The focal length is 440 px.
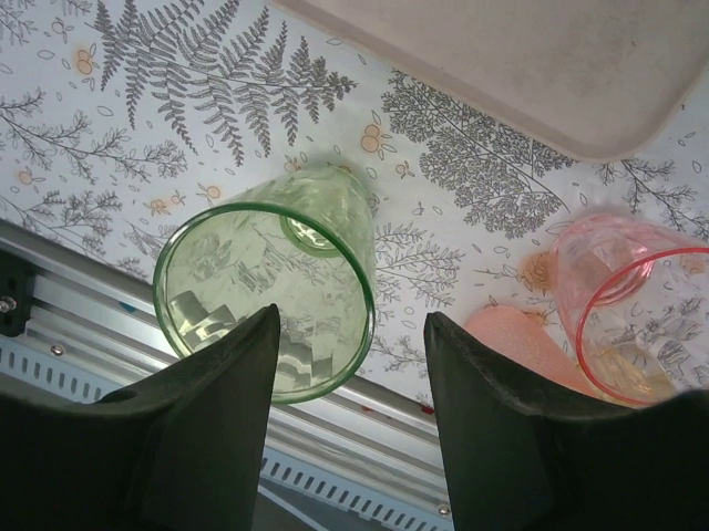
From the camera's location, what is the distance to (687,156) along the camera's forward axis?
0.819 ft

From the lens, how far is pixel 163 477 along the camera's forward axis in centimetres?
6.3

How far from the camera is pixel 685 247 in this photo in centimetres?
18.1

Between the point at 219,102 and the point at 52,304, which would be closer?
the point at 219,102

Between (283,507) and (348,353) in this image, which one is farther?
(283,507)

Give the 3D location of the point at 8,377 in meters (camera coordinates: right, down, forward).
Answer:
(-0.309, 0.101, 0.383)

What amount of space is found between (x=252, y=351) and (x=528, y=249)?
221 millimetres

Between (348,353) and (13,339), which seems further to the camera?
(13,339)

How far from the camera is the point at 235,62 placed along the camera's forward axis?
0.256m

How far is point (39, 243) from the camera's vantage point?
0.321 meters

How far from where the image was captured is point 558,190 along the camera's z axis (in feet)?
0.870

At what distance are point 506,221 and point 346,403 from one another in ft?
0.617

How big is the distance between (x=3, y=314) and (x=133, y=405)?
0.362 metres

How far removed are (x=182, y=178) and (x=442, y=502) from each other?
339mm

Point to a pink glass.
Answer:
[632, 320]

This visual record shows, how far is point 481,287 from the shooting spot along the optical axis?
0.970 feet

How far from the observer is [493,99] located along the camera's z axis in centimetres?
24.7

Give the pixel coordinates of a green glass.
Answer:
[266,299]

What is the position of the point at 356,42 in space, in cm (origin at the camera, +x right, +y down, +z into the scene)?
(0.0, -12.4, 24.3)
